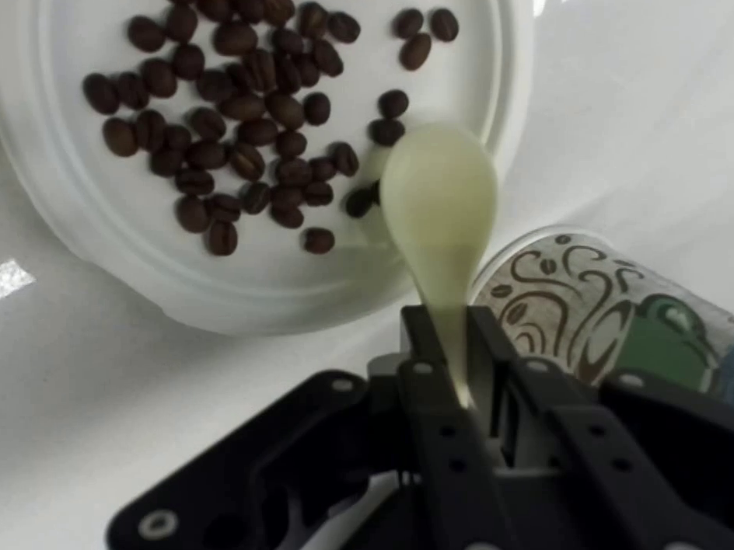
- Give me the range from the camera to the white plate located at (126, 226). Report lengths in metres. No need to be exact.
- 0.16 metres
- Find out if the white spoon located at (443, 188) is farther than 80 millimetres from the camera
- Yes
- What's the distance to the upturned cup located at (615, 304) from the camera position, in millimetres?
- 184 millimetres
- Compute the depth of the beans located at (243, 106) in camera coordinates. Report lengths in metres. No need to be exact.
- 0.16 metres
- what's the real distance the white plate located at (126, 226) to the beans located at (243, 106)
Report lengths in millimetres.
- 47 millimetres
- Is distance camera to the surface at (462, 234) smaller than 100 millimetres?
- No
